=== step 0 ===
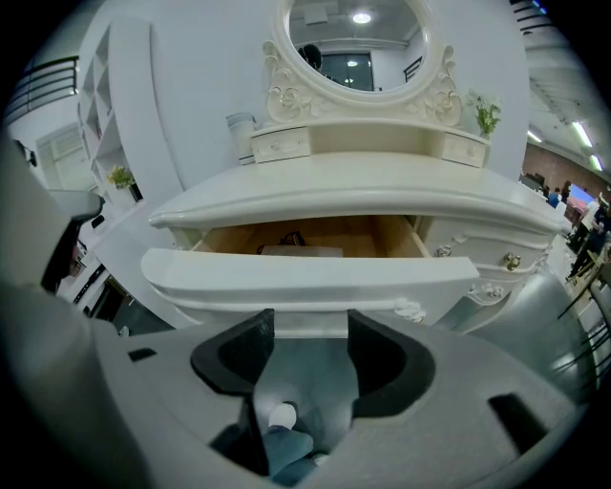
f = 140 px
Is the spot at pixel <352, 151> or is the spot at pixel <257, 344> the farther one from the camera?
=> Depth comparison of the spot at pixel <352, 151> and the spot at pixel <257, 344>: the farther is the spot at pixel <352, 151>.
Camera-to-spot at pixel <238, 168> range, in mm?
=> The depth of the spot at pixel <238, 168> is 407 mm.
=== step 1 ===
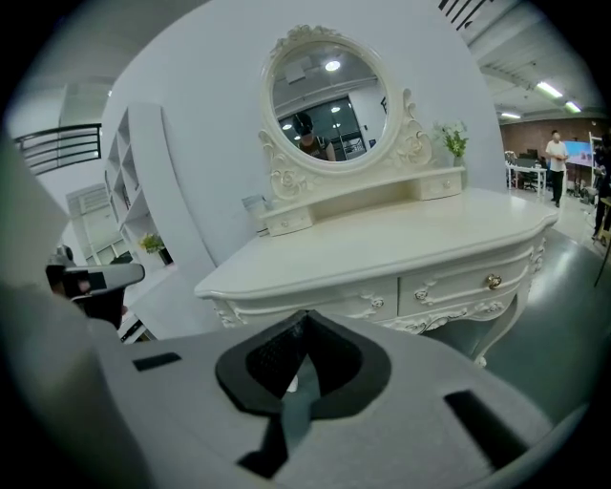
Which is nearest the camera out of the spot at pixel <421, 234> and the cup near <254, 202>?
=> In this photo, of the spot at pixel <421, 234> and the cup near <254, 202>, the one closer to the camera is the spot at pixel <421, 234>.
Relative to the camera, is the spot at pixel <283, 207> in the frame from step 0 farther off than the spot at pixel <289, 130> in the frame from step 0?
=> no
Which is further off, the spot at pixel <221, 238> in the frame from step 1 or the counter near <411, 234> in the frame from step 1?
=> Of the spot at pixel <221, 238> in the frame from step 1 and the counter near <411, 234> in the frame from step 1, the camera is farther from the spot at pixel <221, 238> in the frame from step 1.
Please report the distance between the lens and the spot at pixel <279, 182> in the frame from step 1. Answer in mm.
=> The spot at pixel <279, 182> in the frame from step 1 appears at a camera distance of 567 mm.
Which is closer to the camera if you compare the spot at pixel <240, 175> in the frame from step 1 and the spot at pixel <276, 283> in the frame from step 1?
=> Of the two, the spot at pixel <240, 175> in the frame from step 1 and the spot at pixel <276, 283> in the frame from step 1, the one nearest the camera is the spot at pixel <276, 283> in the frame from step 1.
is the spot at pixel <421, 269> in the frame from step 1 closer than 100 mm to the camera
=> no
